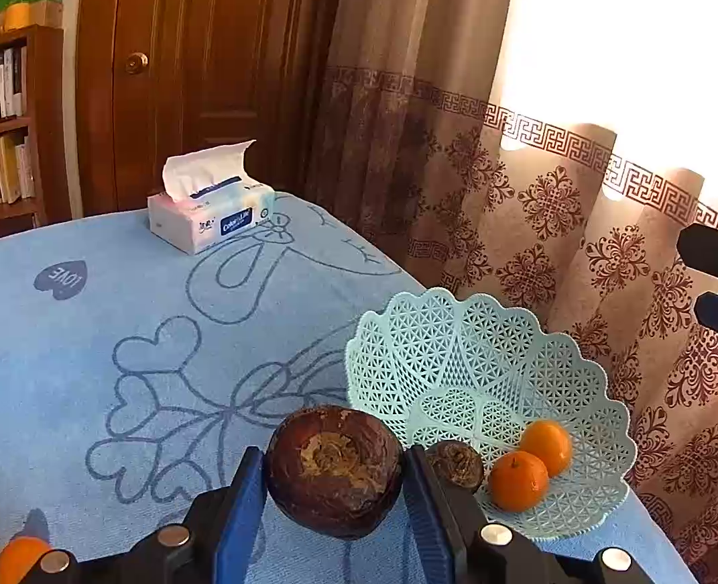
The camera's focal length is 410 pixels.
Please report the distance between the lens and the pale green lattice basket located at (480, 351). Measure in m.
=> 0.339m
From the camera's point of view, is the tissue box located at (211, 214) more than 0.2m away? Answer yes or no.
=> Yes
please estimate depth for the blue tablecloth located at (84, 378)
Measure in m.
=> 0.253m
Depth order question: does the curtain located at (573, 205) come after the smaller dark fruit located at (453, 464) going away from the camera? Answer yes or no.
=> Yes
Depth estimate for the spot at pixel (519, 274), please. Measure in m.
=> 0.783m
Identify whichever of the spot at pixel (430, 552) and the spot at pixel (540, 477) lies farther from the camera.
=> The spot at pixel (540, 477)
